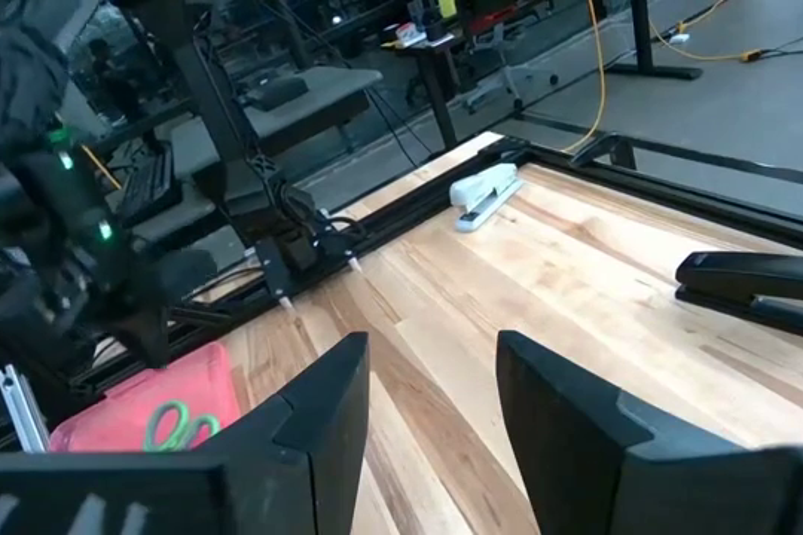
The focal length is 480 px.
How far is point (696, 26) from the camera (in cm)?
348.5
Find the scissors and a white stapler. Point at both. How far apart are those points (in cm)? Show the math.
Scissors: at (180, 437), depth: about 50.3 cm
White stapler: at (481, 192), depth: about 64.7 cm
Offset across the image: about 44.1 cm
Depth offset = 64.7 - 50.3 = 14.4 cm
Straight-line distance = sqrt(offset across the image^2 + depth offset^2) = sqrt(44.1^2 + 14.4^2) = 46.4 cm
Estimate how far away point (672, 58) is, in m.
3.13
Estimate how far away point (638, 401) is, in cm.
7.2
